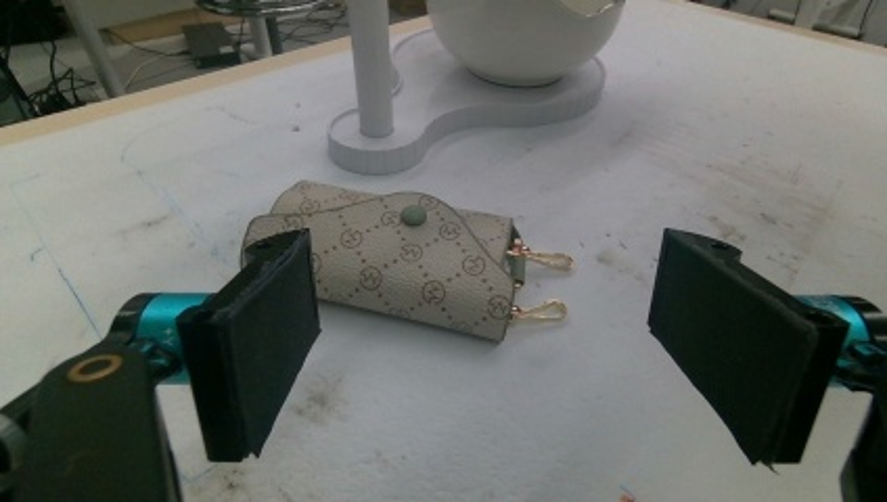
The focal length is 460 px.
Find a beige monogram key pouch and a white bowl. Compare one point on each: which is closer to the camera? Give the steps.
Beige monogram key pouch: pixel (417, 258), depth ≈ 17.4 cm
White bowl: pixel (521, 40), depth ≈ 28.1 cm
Depths: 17.4 < 28.1
Answer: beige monogram key pouch
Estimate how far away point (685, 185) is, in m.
0.270
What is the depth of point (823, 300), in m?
0.078
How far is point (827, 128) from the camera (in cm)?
33.4
